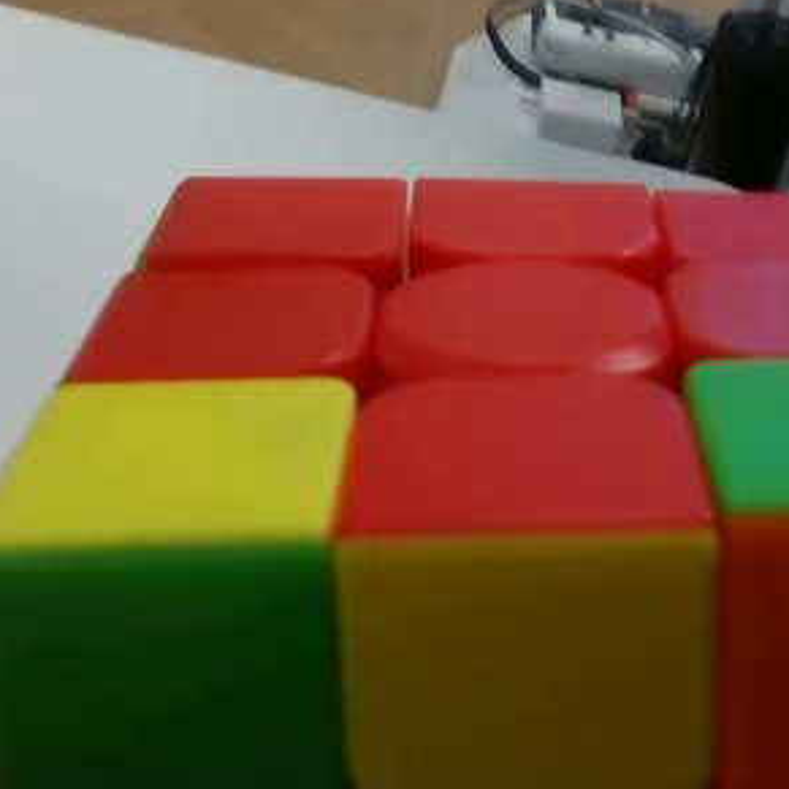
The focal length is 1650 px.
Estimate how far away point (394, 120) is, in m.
0.772
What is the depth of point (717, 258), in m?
0.110
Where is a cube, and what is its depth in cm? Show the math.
Pixel: (527, 540)
Edge pixels: (340, 612), (717, 612)
Size in the image = 717 − 340 = 377 px
Actual size ≈ 1.8 cm
Depth = focal length × actual size ÷ size in the image = 1650 × 1.8 ÷ 377 = 7.9 cm
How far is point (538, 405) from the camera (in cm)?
8.9
